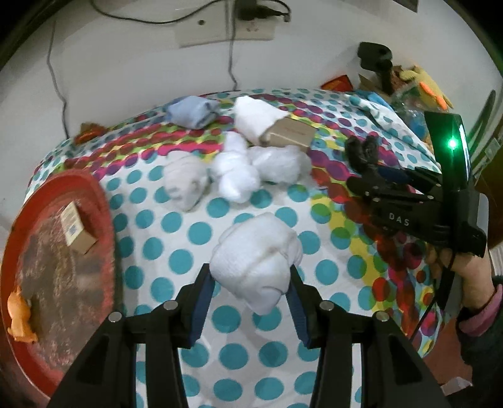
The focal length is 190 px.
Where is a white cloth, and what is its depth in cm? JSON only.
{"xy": [255, 252], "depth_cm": 9.9}
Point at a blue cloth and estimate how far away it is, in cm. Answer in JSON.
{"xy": [191, 112], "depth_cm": 23.5}
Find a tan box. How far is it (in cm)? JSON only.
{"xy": [86, 240], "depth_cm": 15.9}
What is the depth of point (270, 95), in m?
0.32
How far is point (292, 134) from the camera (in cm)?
19.4
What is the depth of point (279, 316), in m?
0.15
